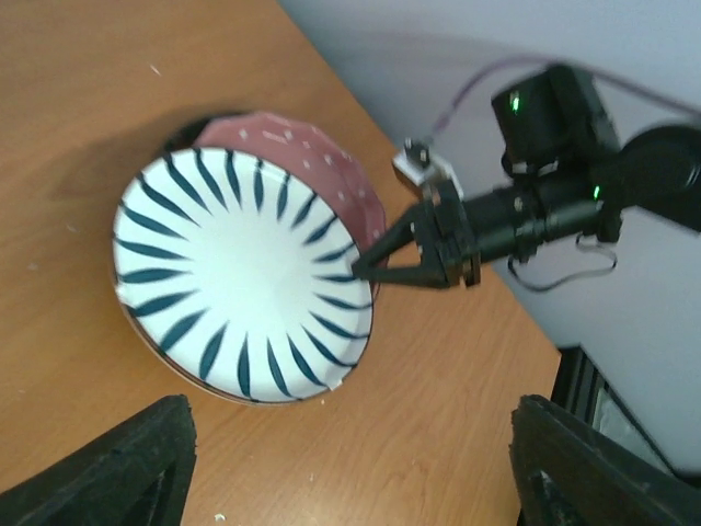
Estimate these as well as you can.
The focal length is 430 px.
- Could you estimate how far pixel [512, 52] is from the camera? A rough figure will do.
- roughly 47 cm
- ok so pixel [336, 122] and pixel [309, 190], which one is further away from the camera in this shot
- pixel [336, 122]
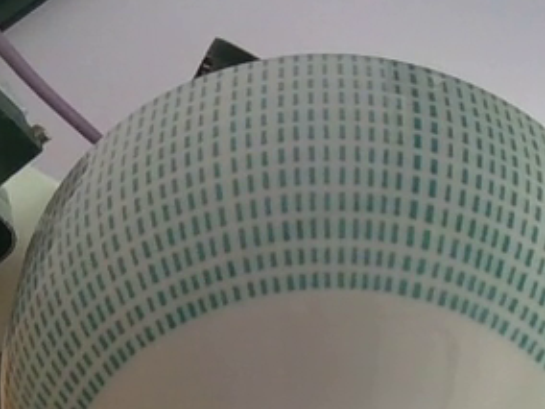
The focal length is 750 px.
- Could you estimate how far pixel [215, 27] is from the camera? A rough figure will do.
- roughly 86 cm
